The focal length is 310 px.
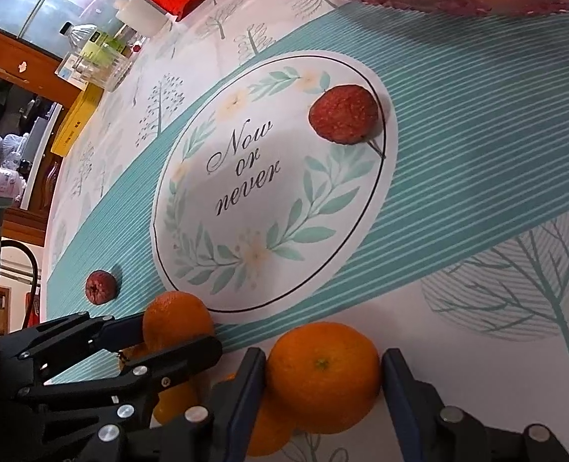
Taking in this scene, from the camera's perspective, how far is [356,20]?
19.1cm

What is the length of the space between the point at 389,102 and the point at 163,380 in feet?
0.591

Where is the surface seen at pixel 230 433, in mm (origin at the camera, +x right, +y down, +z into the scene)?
(-16, 52, 67)

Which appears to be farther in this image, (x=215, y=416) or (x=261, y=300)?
(x=261, y=300)

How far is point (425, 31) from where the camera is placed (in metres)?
0.155

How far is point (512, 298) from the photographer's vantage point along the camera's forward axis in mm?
95

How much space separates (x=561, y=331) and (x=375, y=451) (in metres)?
0.096

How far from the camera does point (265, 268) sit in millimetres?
165

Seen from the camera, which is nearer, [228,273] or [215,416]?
[215,416]

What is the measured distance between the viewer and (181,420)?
6.9 cm

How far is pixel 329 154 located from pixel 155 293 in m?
0.160

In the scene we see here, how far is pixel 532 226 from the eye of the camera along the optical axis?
97 millimetres

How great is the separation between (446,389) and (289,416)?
6.5 cm

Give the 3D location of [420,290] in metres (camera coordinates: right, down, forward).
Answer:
(0.057, 0.024, 0.117)

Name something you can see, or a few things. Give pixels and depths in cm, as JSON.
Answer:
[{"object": "red strawberry-like fruit", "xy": [346, 113], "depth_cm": 13.5}]

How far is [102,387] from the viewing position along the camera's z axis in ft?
0.320

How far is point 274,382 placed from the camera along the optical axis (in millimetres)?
98

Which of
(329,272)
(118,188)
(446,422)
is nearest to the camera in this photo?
(446,422)
